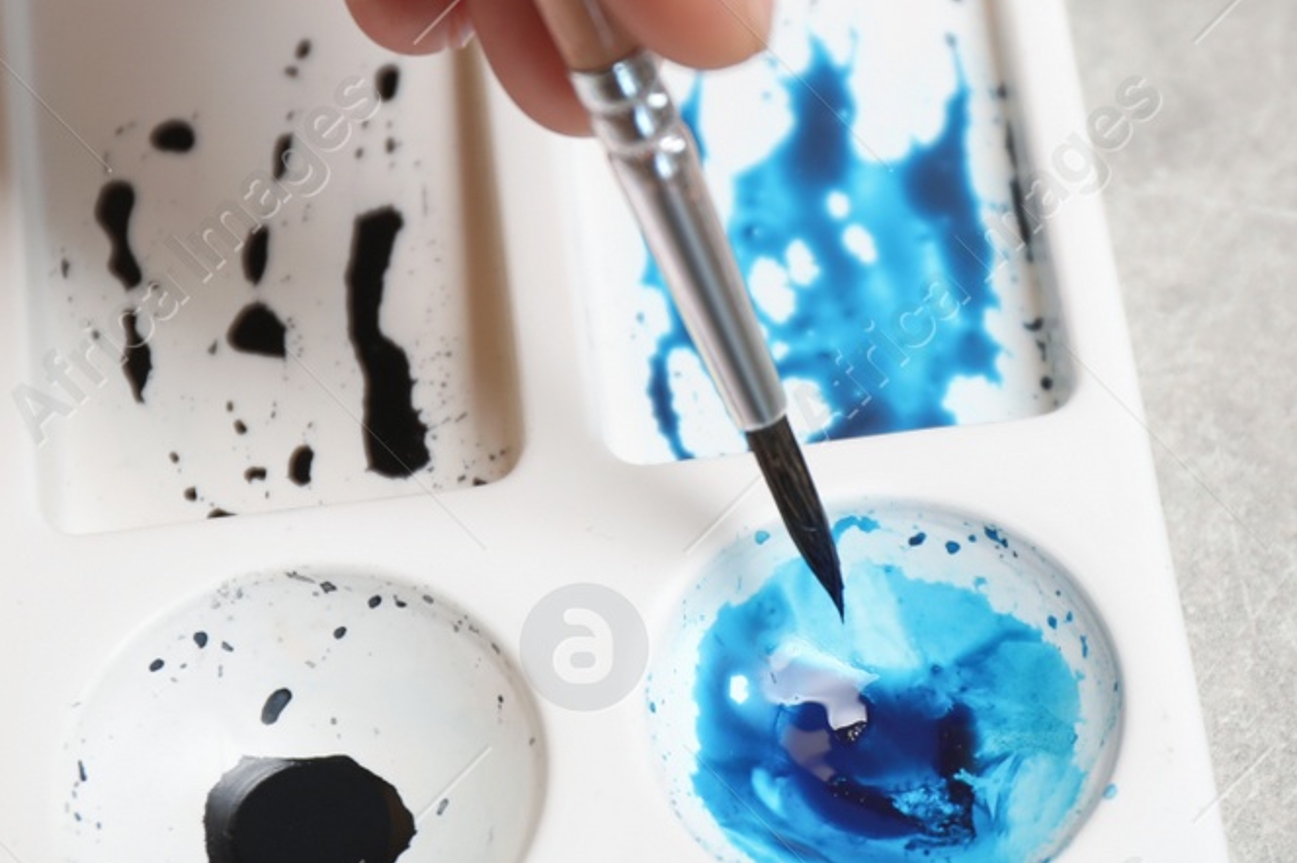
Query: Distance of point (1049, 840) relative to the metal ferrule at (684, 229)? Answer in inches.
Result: 1.8 in.
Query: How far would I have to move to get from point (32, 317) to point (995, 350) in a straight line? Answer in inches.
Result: 2.7 in.
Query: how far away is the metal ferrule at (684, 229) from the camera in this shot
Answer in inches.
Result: 8.9 in.
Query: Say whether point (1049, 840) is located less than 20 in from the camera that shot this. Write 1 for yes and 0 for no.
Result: 1
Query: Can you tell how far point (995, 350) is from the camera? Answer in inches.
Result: 9.9 in.
